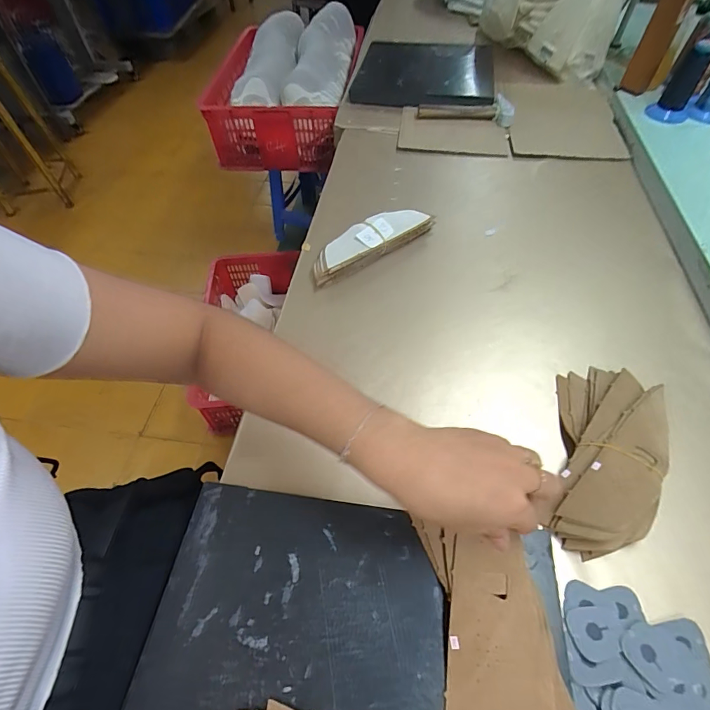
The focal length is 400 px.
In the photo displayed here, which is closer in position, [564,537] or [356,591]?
[356,591]

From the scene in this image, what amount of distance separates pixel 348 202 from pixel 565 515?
1.918 feet

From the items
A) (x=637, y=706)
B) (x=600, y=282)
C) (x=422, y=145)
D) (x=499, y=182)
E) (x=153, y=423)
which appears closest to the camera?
(x=637, y=706)

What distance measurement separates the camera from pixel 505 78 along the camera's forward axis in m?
0.886

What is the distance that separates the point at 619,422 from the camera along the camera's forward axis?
1.237 ft

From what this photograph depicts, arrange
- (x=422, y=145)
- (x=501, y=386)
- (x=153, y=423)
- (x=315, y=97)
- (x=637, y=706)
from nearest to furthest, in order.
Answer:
(x=637, y=706), (x=501, y=386), (x=422, y=145), (x=315, y=97), (x=153, y=423)

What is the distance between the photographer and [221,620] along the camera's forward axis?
29.8 centimetres

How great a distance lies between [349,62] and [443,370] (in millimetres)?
1236

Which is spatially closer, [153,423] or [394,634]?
[394,634]

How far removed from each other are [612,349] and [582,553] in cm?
23.9

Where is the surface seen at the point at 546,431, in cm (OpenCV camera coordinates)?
(19.5, 7.8, 40.2)

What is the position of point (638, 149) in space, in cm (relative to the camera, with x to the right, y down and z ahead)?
(51.1, -37.1, 71.4)

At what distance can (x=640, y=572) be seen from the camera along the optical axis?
1.077 feet

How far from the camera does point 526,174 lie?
681 millimetres

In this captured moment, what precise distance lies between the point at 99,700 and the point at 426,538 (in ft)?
0.879

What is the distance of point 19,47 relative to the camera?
1.969 meters

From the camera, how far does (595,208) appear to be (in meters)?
0.633

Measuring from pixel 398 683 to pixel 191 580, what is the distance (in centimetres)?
17.1

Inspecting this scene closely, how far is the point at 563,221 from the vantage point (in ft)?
1.978

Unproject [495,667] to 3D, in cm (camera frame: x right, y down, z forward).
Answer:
(9.5, 21.2, 26.8)

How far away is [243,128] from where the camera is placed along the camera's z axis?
1.099 metres

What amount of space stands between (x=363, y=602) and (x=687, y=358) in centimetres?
44.9

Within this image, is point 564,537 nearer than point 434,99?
Yes
